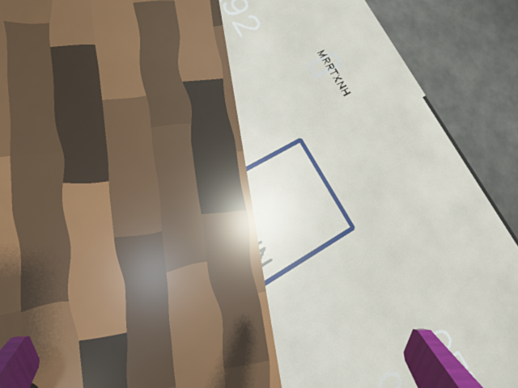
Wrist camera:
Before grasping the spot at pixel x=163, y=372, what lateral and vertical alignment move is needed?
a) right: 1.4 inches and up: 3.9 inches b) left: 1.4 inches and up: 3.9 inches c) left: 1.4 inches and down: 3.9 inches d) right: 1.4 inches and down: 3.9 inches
c
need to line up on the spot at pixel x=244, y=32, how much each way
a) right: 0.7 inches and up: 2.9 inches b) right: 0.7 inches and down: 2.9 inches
a
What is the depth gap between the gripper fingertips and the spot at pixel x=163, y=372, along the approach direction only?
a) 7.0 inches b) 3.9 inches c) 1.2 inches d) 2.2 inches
d
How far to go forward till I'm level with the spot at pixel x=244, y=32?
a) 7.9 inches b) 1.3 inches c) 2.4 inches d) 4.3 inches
a
